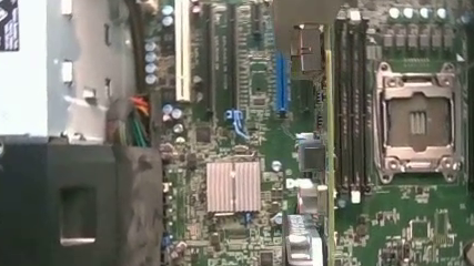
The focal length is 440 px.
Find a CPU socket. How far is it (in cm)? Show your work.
Pixel: (416, 106)
Edge pixels: (416, 73), (416, 173)
Size in the image = 173 - 73 = 100 px
Physical size ≈ 8.5 cm
Depth = focal length * physical size / size in the image = 440 * 8.5 / 100 = 37.4 cm
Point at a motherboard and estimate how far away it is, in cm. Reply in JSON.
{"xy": [426, 54], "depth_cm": 37.4}
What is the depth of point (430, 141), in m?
0.372
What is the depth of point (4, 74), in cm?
22.2
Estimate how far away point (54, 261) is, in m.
0.225
